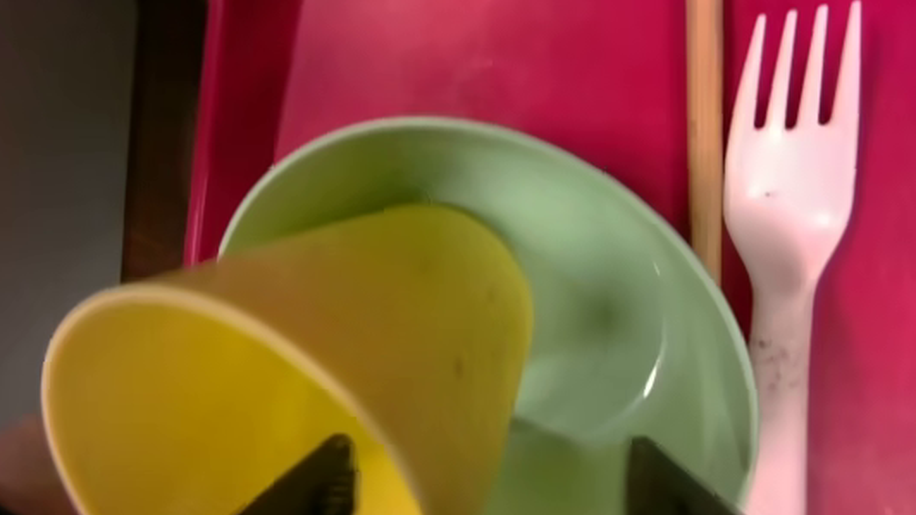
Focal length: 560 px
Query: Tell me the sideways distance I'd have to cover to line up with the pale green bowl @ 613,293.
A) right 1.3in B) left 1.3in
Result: A
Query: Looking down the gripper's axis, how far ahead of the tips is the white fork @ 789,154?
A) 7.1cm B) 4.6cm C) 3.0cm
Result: B
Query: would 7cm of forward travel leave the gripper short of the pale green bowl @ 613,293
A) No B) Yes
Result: A
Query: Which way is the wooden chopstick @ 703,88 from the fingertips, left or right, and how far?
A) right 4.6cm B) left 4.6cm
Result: A
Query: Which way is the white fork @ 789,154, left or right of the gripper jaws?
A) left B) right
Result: B
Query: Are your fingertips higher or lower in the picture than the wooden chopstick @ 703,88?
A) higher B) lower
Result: B
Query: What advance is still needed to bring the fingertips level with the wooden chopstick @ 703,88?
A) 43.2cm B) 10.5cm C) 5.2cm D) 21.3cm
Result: C
